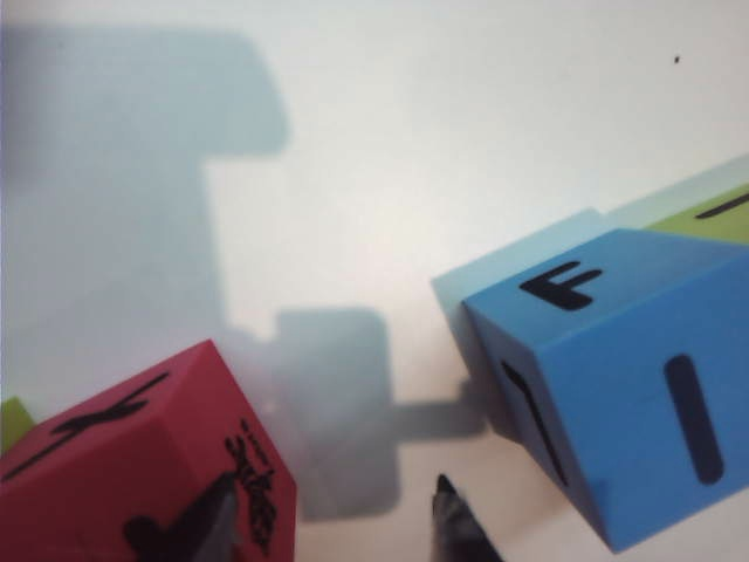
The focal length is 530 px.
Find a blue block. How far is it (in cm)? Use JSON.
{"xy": [614, 342], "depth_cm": 10.3}
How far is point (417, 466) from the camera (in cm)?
15.8
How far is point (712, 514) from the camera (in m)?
0.176
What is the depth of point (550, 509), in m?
0.167
